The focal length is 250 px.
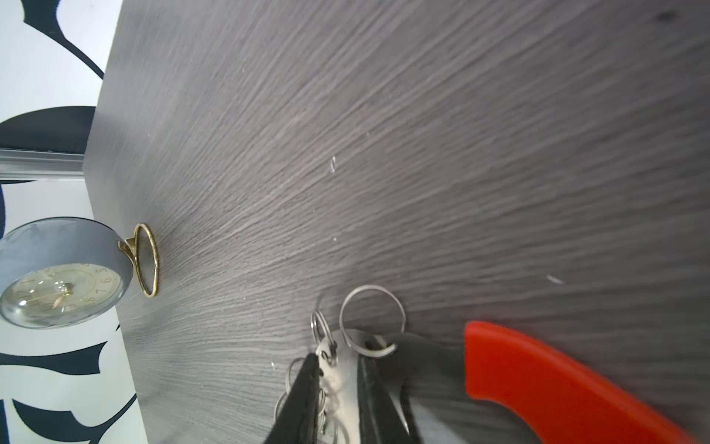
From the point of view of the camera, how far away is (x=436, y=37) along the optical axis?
0.07 metres

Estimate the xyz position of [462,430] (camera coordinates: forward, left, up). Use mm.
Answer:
(81, -40, -63)

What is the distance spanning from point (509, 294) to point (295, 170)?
9.1cm

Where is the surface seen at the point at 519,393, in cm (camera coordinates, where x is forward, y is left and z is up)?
(6.6, -4.8, -4.2)

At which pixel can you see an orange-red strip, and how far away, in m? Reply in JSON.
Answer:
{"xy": [538, 380], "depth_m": 0.063}

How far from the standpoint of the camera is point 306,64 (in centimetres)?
10.3

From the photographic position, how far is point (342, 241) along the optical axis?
0.335 feet

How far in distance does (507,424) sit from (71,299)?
0.31 m

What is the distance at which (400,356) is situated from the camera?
91mm

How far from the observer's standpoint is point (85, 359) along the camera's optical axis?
39.7 centimetres

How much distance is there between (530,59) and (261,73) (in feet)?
0.35

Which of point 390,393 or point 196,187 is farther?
point 196,187

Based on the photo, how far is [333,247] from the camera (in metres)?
0.10

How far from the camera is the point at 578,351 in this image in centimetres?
6.2

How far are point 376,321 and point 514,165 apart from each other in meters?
0.07

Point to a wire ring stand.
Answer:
[320, 331]

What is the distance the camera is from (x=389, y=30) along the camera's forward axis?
0.08 metres

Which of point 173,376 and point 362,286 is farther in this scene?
point 173,376

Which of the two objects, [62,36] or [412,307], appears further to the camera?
[62,36]
